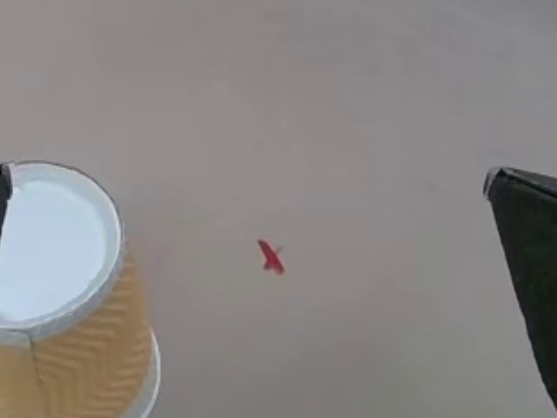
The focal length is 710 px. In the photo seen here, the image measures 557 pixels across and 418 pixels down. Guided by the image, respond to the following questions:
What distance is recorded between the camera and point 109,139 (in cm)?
31.0

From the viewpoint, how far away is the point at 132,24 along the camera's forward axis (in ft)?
1.173

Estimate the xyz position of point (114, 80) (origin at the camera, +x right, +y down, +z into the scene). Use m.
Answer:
(-0.079, -0.062, 0.333)

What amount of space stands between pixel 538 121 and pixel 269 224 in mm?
145

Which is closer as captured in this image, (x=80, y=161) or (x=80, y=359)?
(x=80, y=359)

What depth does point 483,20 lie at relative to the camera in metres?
0.392

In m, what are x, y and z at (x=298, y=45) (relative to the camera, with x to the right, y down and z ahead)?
(0.010, -0.083, 0.362)

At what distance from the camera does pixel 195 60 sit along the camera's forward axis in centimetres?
34.7

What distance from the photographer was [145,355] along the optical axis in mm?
224

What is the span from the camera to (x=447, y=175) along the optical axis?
0.323 metres

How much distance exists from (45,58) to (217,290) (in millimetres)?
152

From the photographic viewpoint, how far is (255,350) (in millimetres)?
261

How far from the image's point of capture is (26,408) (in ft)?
0.625

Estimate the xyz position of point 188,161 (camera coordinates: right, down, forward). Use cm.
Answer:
(-4.0, -2.1, 30.9)

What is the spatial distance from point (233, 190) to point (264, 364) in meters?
0.078

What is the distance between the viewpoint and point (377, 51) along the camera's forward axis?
14.44 inches

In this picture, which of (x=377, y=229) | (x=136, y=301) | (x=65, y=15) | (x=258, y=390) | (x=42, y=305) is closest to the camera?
(x=42, y=305)

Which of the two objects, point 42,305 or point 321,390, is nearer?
point 42,305

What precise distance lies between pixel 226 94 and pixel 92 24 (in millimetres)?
84

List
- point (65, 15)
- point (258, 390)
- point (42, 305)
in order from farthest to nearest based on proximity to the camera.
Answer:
point (65, 15) → point (258, 390) → point (42, 305)

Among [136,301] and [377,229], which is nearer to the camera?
[136,301]

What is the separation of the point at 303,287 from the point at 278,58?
12.9cm

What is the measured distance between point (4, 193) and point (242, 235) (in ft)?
0.641
